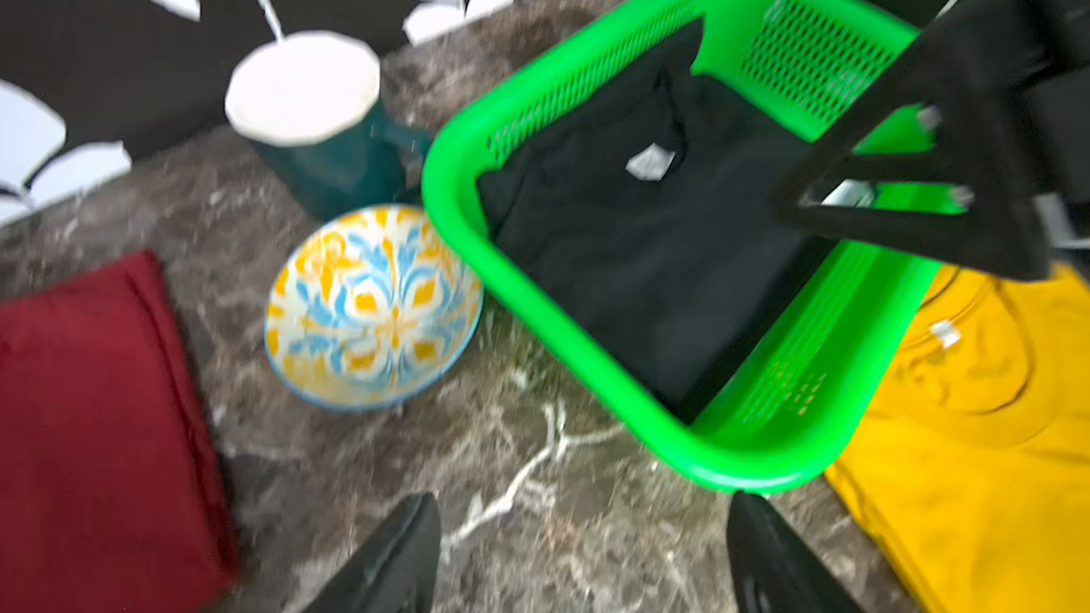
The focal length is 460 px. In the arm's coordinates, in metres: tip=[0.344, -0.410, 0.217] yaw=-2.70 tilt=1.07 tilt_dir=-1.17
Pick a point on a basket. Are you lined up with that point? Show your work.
Basket: at (738, 466)
Where the gripper would land if lowered straight down: (553, 559)
Gap right in the picture ≈ 0.075 m
Gap up in the picture ≈ 0.029 m
Picture right, in the arm's axes = (cos(yaw), sin(yaw)) = (cos(-2.70), sin(-2.70)) = (-0.904, -0.427)
Picture up, in the arm's axes = (-sin(yaw), cos(yaw)) = (0.427, -0.904)
Move = gap right × picture right + gap up × picture up = 0.075 × (-0.904, -0.427) + 0.029 × (0.427, -0.904) = (-0.055, -0.058) m
New position = tip + move = (0.344, -0.410) + (-0.055, -0.058) = (0.289, -0.468) m
Distance to move = √((-0.055)² + (-0.058)²) = 0.080 m
Lined up (within 0.02 m)? 0.080 ≥ 0.02, so no
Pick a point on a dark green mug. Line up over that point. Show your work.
Dark green mug: at (321, 133)
Where the gripper would land if lowered straight down: (553, 559)
Gap right in the picture ≈ -0.138 m
Gap up in the picture ≈ 0.183 m
Picture right, in the arm's axes = (cos(yaw), sin(yaw)) = (cos(-2.70), sin(-2.70)) = (-0.904, -0.427)
Picture up, in the arm's axes = (-sin(yaw), cos(yaw)) = (0.427, -0.904)
Move = gap right × picture right + gap up × picture up = -0.138 × (-0.904, -0.427) + 0.183 × (0.427, -0.904) = (0.203, -0.107) m
New position = tip + move = (0.344, -0.410) + (0.203, -0.107) = (0.547, -0.517) m
Distance to move = √(0.203² + (-0.107)²) = 0.229 m
Lined up before moving (within 0.02 m)? 0.229 ≥ 0.02, so no
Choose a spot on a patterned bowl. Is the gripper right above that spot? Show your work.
Patterned bowl: at (374, 306)
Where the gripper would land if lowered straight down: (553, 559)
Gap right in the picture ≈ -0.126 m
Gap up in the picture ≈ 0.135 m
Picture right, in the arm's axes = (cos(yaw), sin(yaw)) = (cos(-2.70), sin(-2.70)) = (-0.904, -0.427)
Picture up, in the arm's axes = (-sin(yaw), cos(yaw)) = (0.427, -0.904)
Move = gap right × picture right + gap up × picture up = -0.126 × (-0.904, -0.427) + 0.135 × (0.427, -0.904) = (0.172, -0.068) m
New position = tip + move = (0.344, -0.410) + (0.172, -0.068) = (0.516, -0.478) m
Distance to move = √(0.172² + (-0.068)²) = 0.185 m
Lined up (within 0.02 m)? 0.185 ≥ 0.02, so no
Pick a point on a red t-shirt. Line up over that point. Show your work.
Red t-shirt: at (67, 460)
Where the gripper would land if lowered straight down: (553, 559)
Gap right in the picture ≈ -0.273 m
Gap up in the picture ≈ 0.042 m
Picture right, in the arm's axes = (cos(yaw), sin(yaw)) = (cos(-2.70), sin(-2.70)) = (-0.904, -0.427)
Picture up, in the arm's axes = (-sin(yaw), cos(yaw)) = (0.427, -0.904)
Move = gap right × picture right + gap up × picture up = -0.273 × (-0.904, -0.427) + 0.042 × (0.427, -0.904) = (0.265, 0.079) m
New position = tip + move = (0.344, -0.410) + (0.265, 0.079) = (0.609, -0.331) m
Distance to move = √(0.265² + 0.079²) = 0.277 m
Lined up before moving (within 0.02 m)? 0.277 ≥ 0.02, so no
